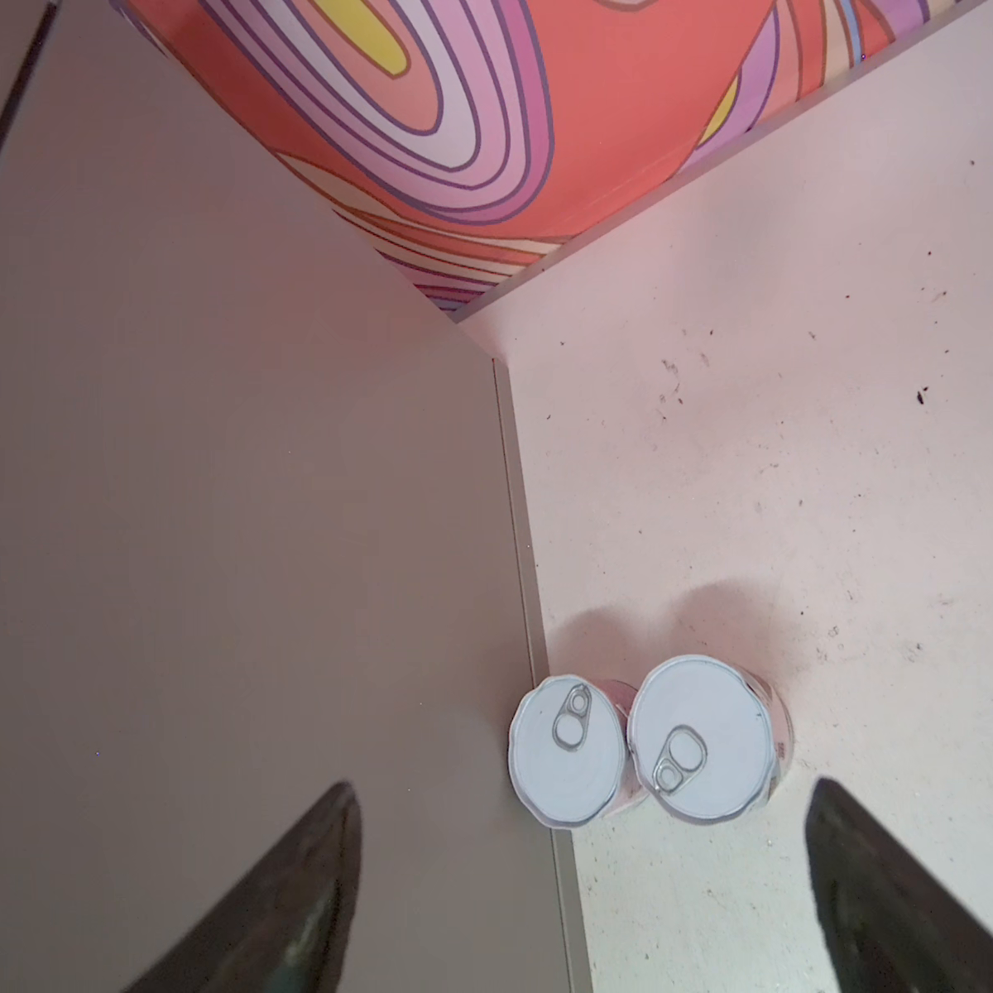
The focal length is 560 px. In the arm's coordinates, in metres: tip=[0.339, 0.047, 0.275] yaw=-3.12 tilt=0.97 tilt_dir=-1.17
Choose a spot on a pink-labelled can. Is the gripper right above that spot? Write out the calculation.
Pink-labelled can: pixel (569, 767)
Going straight down, the gripper lands at: (776, 771)
Gap right in the image: about -0.109 m
Gap up in the image: about 0.001 m
Image right, in the arm's axes = (cos(yaw), sin(yaw)) = (cos(-3.12), sin(-3.12)) = (-1.000, -0.022)
Image up, in the arm's axes = (-sin(yaw), cos(yaw)) = (0.022, -1.000)
Move = gap right * image right + gap up * image up = -0.109 * (-1.000, -0.022) + 0.001 * (0.022, -1.000) = (0.109, 0.001) m
Goal = tip + move = (0.339, 0.047) + (0.109, 0.001) = (0.448, 0.048) m
Distance to move = sqrt(0.109^2 + 0.001^2) = 0.109 m
Lined up (within 0.02 m)? 0.109 >= 0.02, so no
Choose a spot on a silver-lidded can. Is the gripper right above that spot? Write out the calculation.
Silver-lidded can: pixel (707, 721)
Going straight down, the gripper lands at: (776, 771)
Gap right in the image: about -0.030 m
Gap up in the image: about 0.022 m
Image right, in the arm's axes = (cos(yaw), sin(yaw)) = (cos(-3.12), sin(-3.12)) = (-1.000, -0.022)
Image up, in the arm's axes = (-sin(yaw), cos(yaw)) = (0.022, -1.000)
Move = gap right * image right + gap up * image up = -0.030 * (-1.000, -0.022) + 0.022 * (0.022, -1.000) = (0.030, -0.021) m
Goal = tip + move = (0.339, 0.047) + (0.030, -0.021) = (0.369, 0.026) m
Distance to move = sqrt(0.030^2 + (-0.021)^2) = 0.037 m
Lined up (within 0.02 m)? 0.037 >= 0.02, so no
